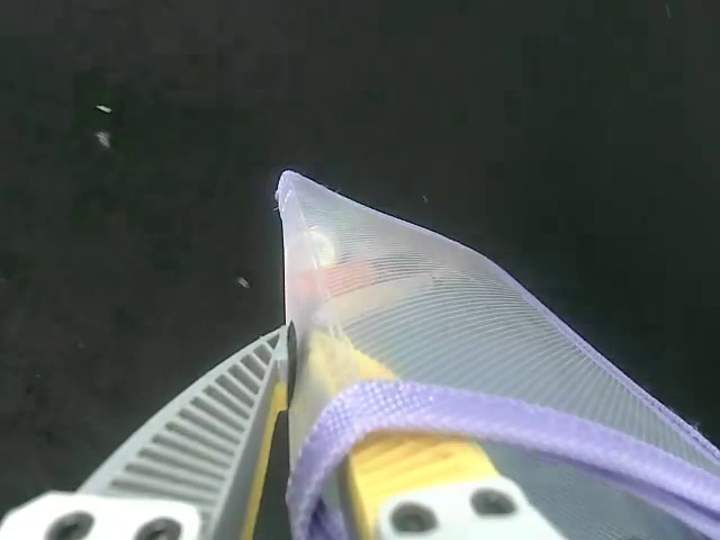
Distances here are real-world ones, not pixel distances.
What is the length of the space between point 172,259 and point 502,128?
0.219 metres

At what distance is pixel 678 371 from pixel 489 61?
0.233m

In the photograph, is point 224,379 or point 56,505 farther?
point 224,379

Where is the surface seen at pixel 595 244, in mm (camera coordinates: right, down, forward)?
(158, -12, 328)

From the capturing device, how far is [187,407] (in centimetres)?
9.6

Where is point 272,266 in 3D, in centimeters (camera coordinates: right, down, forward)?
(-4.5, 0.2, 30.6)

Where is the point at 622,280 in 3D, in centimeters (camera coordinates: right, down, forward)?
(17.6, 1.1, 32.9)

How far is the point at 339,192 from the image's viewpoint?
313mm

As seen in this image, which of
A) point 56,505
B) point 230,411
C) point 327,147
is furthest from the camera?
point 327,147

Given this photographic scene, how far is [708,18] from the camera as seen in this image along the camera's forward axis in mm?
349

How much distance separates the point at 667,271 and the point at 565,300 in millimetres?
73

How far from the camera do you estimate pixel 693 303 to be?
333 mm

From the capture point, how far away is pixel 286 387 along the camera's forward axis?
11.5 cm

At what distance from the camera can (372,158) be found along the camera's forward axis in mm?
316

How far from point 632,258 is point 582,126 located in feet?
0.298

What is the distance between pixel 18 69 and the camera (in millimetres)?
299

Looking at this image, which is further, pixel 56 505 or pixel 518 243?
pixel 518 243

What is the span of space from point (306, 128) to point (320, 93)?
0.077 feet

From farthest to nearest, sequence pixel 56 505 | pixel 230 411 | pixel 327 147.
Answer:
1. pixel 327 147
2. pixel 230 411
3. pixel 56 505

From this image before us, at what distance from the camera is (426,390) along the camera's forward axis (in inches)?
3.64

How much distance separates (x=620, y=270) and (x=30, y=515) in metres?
0.341

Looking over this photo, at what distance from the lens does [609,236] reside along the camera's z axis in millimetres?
330

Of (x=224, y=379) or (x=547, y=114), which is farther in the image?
(x=547, y=114)
